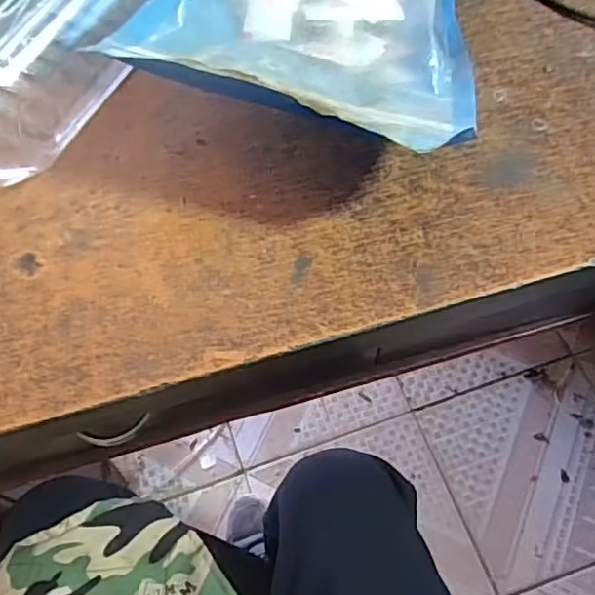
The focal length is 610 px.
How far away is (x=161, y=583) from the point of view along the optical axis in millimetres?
493

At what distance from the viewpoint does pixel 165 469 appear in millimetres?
1034

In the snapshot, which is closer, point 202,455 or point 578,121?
point 578,121

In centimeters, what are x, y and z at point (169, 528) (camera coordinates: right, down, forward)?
(-10.8, 19.4, 51.0)

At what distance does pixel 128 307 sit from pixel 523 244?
0.173 metres

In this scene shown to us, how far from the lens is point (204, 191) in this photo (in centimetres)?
28.7

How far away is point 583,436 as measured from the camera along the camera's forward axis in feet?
3.509

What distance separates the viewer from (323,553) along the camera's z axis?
1.715 feet

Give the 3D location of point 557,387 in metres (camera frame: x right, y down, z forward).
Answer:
(0.461, 0.161, 1.116)

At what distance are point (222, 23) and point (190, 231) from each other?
10.5 cm

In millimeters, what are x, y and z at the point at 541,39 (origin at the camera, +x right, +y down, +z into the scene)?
(127, -135, 328)

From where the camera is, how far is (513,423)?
1.079 meters

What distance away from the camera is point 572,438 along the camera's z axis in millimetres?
1066

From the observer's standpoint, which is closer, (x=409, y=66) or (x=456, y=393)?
(x=409, y=66)

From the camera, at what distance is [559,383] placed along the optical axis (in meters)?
1.120

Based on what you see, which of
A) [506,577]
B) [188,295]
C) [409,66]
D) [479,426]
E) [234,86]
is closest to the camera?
[234,86]

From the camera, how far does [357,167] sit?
0.292 meters

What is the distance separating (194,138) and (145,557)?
360mm

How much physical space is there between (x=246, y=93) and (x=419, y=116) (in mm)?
72

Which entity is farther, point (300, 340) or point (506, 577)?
point (506, 577)

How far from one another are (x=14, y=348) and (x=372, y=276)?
0.155m

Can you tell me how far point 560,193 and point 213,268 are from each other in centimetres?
16.0

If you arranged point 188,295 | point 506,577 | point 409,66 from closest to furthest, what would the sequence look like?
point 188,295, point 409,66, point 506,577
